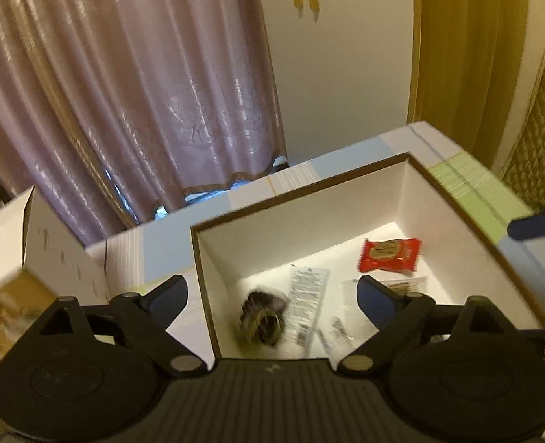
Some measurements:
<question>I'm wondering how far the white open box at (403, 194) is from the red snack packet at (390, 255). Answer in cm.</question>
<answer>Around 7.8 cm.</answer>
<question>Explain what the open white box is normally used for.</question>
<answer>An open box like that is normally used for holding and storing small items.</answer>
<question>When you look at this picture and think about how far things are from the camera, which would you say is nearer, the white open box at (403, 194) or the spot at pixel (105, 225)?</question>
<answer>The white open box at (403, 194).</answer>
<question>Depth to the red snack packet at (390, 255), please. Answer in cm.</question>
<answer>Around 32.3 cm.</answer>
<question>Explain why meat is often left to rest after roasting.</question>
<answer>Resting lets the juices settle back through the meat, so less runs out when it is sliced.</answer>
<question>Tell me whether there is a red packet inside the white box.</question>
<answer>Yes, a red packet is lying inside the white box.</answer>
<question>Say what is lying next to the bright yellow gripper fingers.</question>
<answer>The gripper fingers are black rather than yellow, and they are next to a white box with small items in it.</answer>
